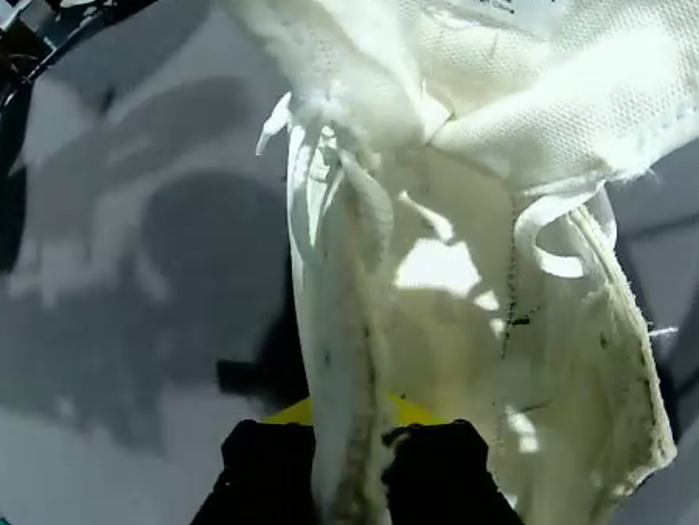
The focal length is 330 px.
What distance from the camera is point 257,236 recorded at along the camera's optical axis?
0.512 feet

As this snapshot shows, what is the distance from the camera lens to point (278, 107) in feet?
0.539

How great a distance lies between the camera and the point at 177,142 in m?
0.170

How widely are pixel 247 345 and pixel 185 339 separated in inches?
1.43

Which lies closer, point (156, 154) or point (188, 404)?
point (188, 404)

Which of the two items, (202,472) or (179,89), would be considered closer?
(202,472)

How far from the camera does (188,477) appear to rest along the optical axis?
0.461 feet

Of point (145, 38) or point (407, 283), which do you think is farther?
point (145, 38)

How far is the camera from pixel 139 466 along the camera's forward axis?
14.3 centimetres

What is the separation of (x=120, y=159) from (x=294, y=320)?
16.3 centimetres

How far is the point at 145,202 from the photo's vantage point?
0.545ft

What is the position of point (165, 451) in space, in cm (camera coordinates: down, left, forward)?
(10.6, 10.8, 14.4)

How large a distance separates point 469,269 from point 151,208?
175 millimetres

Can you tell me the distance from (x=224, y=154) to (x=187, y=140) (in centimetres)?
3.1

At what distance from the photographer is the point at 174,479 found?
141mm

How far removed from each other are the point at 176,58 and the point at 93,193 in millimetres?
113

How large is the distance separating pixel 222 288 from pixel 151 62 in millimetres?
195

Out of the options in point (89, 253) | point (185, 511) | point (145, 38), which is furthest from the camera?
point (145, 38)

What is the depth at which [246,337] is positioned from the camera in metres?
0.150

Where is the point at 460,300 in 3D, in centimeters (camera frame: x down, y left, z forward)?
(1.7, -5.0, 14.2)

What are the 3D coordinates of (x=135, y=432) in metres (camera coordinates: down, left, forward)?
(0.099, 0.130, 0.147)

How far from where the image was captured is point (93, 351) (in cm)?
15.6

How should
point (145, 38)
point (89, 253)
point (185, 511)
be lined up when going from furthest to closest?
point (145, 38) > point (89, 253) > point (185, 511)
